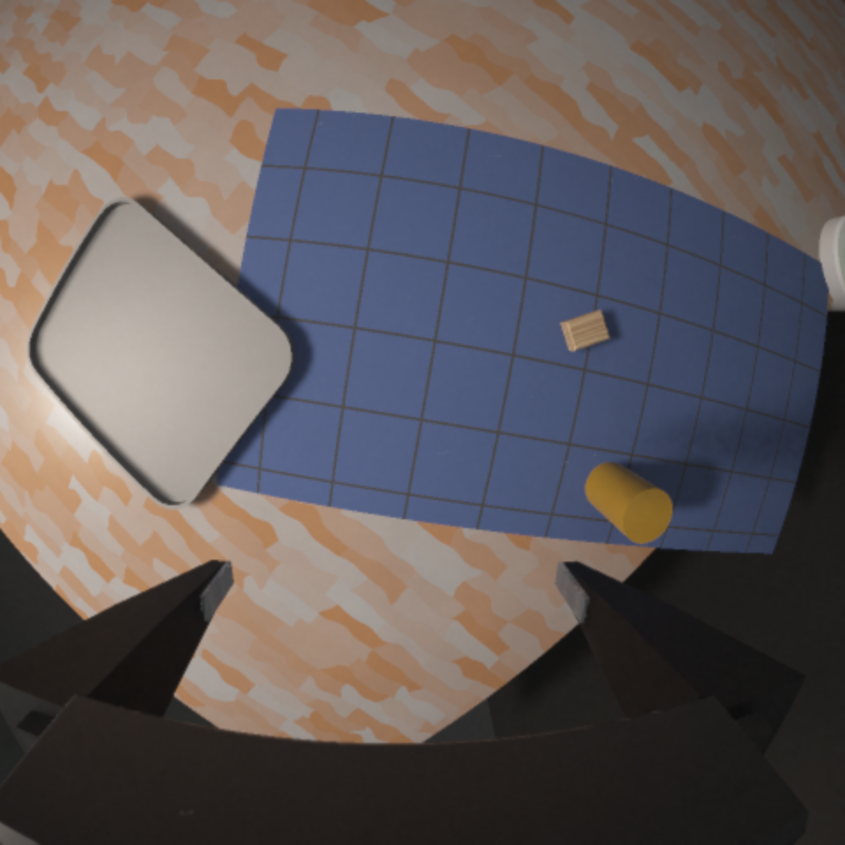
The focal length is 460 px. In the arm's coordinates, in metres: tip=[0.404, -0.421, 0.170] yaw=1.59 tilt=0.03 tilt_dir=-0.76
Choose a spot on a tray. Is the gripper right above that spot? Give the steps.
Tray: pixel (155, 352)
Going straight down, the gripper lands at: (400, 444)
Gap right in the image ≈ -0.171 m
Gap up in the image ≈ 0.062 m
Image right, in the arm's axes = (cos(yaw), sin(yaw)) = (cos(1.59), sin(1.59)) = (-0.019, 1.000)
Image up, in the arm's axes = (-sin(yaw), cos(yaw)) = (-1.000, -0.019)
Move = gap right × image right + gap up × image up = -0.171 × (-0.019, 1.000) + 0.062 × (-1.000, -0.019) = (-0.059, -0.172) m
Target = tip + move = (0.404, -0.421) + (-0.059, -0.172) = (0.345, -0.593) m
Distance to move = √((-0.059)² + (-0.172)²) = 0.182 m
Lined up (within 0.02 m)? 0.182 ≥ 0.02, so no
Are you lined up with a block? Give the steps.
Block: pixel (585, 330)
Going straight down, the gripper lands at: (400, 444)
Gap right in the image ≈ 0.118 m
Gap up in the image ≈ 0.078 m
Image right, in the arm's axes = (cos(yaw), sin(yaw)) = (cos(1.59), sin(1.59)) = (-0.019, 1.000)
Image up, in the arm's axes = (-sin(yaw), cos(yaw)) = (-1.000, -0.019)
Move = gap right × image right + gap up × image up = 0.118 × (-0.019, 1.000) + 0.078 × (-1.000, -0.019) = (-0.080, 0.117) m
Target = tip + move = (0.404, -0.421) + (-0.080, 0.117) = (0.324, -0.304) m
Distance to move = √((-0.080)² + 0.117²) = 0.142 m
Lined up (within 0.02 m)? 0.142 ≥ 0.02, so no
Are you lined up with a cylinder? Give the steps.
Cylinder: pixel (629, 502)
Going straight down, the gripper lands at: (400, 444)
Gap right in the image ≈ 0.134 m
Gap up in the image ≈ -0.021 m
Image right, in the arm's axes = (cos(yaw), sin(yaw)) = (cos(1.59), sin(1.59)) = (-0.019, 1.000)
Image up, in the arm's axes = (-sin(yaw), cos(yaw)) = (-1.000, -0.019)
Move = gap right × image right + gap up × image up = 0.134 × (-0.019, 1.000) + (-0.021) × (-1.000, -0.019) = (0.018, 0.134) m
Target = tip + move = (0.404, -0.421) + (0.018, 0.134) = (0.422, -0.287) m
Distance to move = √(0.018² + 0.134²) = 0.135 m
Lined up (within 0.02 m)? 0.135 ≥ 0.02, so no
